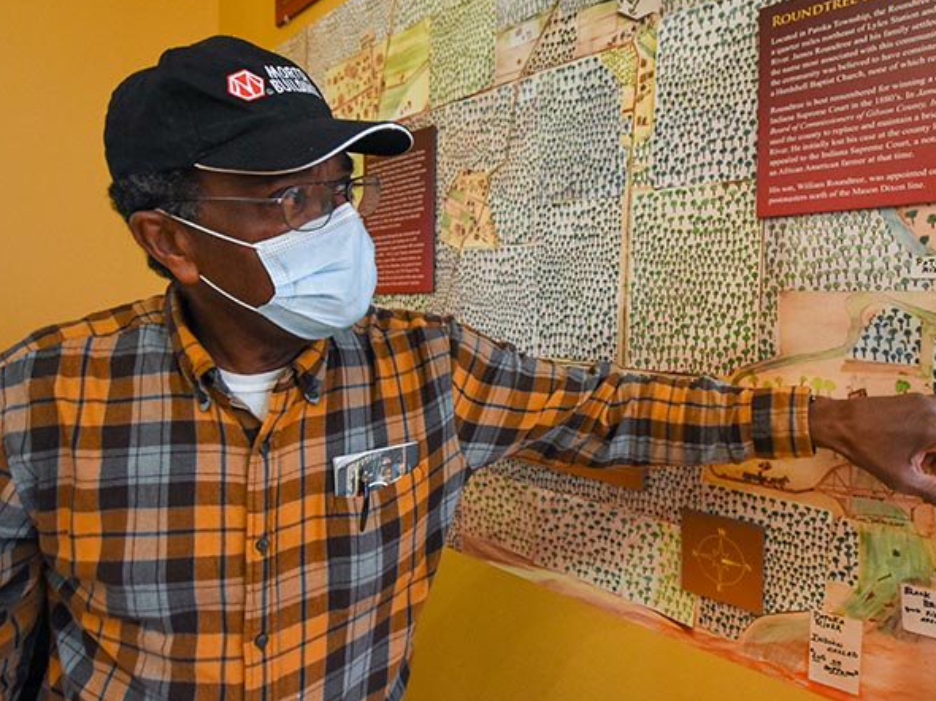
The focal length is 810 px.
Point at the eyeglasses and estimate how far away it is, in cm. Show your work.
Position in the image: (316, 200)
Edges: (184, 202), (379, 194)
Apparent size = sqrt((379 - 184)^2 + (202 - 194)^2) = 195 px
Real size ≈ 16.9 cm
Depth = focal length * real size / apparent size = 810 * 16.9 / 195 = 70.2 cm
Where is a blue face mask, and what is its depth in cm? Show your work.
Position in the image: (313, 275)
Edges: (202, 276), (376, 278)
Apparent size = sqrt((376 - 202)^2 + (278 - 276)^2) = 174 px
Real size ≈ 15.0 cm
Depth = focal length * real size / apparent size = 810 * 15.0 / 174 = 69.8 cm
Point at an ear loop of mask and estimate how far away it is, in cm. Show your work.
Position in the image: (218, 237)
Edges: (165, 210), (256, 313)
Apparent size = sqrt((256 - 165)^2 + (313 - 210)^2) = 137 px
Real size ≈ 11.6 cm
Depth = focal length * real size / apparent size = 810 * 11.6 / 137 = 68.6 cm
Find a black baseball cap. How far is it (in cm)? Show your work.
Position in the image: (232, 116)
Edges: (108, 110), (406, 129)
Apparent size = sqrt((406 - 108)^2 + (129 - 110)^2) = 299 px
Real size ≈ 24.4 cm
Depth = focal length * real size / apparent size = 810 * 24.4 / 299 = 66.1 cm
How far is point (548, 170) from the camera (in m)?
0.969
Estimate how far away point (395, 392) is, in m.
0.743
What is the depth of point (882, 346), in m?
0.693
